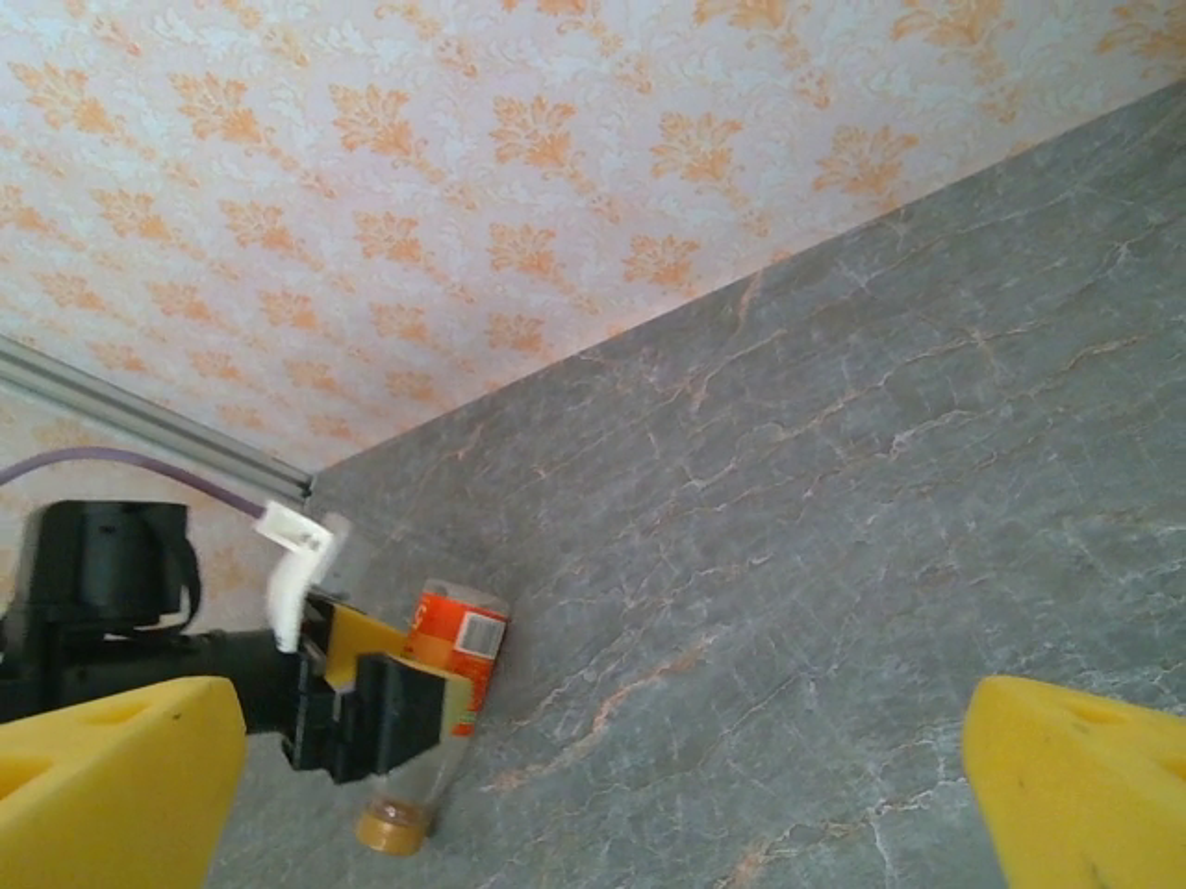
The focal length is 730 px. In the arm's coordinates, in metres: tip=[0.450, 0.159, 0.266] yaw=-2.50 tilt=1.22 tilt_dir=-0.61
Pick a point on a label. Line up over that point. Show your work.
Label: at (454, 638)
Where the gripper would land: (1084, 876)
Offset right in the picture ~ -0.298 m
Offset up in the picture ~ 0.148 m
Picture right, in the arm's axes = (cos(yaw), sin(yaw)) = (cos(-2.50), sin(-2.50)) = (-0.801, -0.598)
Picture up, in the arm's axes = (-sin(yaw), cos(yaw)) = (0.598, -0.801)
Move = offset right * picture right + offset up * picture up = -0.298 * (-0.801, -0.598) + 0.148 * (0.598, -0.801) = (0.327, 0.060) m
New position = tip + move = (0.450, 0.159) + (0.327, 0.060) = (0.777, 0.219) m
Distance to move = sqrt(0.327**2 + 0.060**2) = 0.332 m
Lined up before the move (within 0.02 m)? 0.332 >= 0.02, so no
